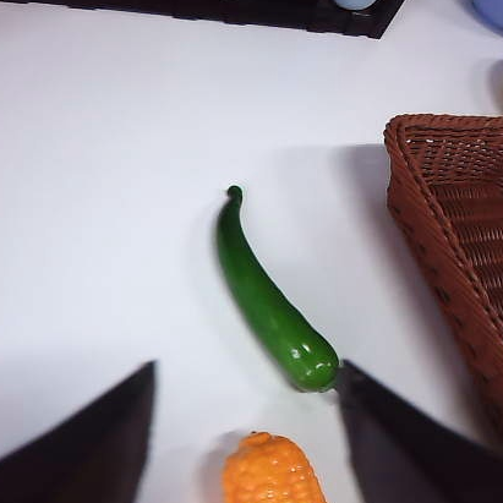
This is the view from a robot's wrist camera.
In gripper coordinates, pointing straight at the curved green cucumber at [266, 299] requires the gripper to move down.
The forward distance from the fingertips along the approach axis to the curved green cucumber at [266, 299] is 20.3 centimetres.
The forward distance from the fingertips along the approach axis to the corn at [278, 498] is 8.8 centimetres.
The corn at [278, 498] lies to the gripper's right.
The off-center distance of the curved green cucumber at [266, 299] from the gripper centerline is 1.2 centimetres to the right.
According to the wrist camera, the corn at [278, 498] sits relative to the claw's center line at 11.8 centimetres down.
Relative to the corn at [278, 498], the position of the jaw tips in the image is higher.
